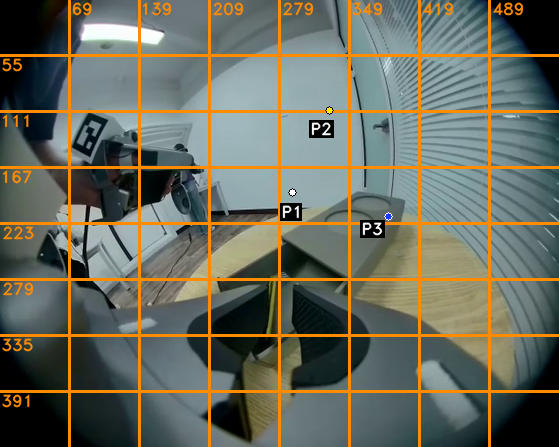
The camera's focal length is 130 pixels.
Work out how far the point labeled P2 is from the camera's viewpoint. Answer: Looks like 1.18 metres.
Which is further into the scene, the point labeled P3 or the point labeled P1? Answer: I think the point labeled P1.
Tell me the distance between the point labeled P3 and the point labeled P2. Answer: Approximately 1.65 metres.
